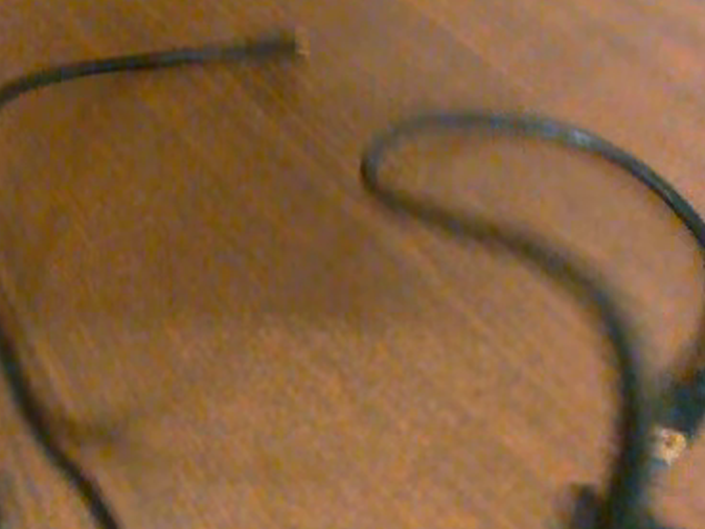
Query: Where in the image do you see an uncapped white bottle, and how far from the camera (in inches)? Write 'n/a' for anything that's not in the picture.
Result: n/a
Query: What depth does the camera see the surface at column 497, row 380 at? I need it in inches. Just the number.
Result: 9.0
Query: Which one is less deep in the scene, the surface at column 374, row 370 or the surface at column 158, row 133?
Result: surface at column 374, row 370
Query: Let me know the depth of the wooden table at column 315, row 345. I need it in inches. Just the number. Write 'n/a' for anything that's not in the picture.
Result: 8.9
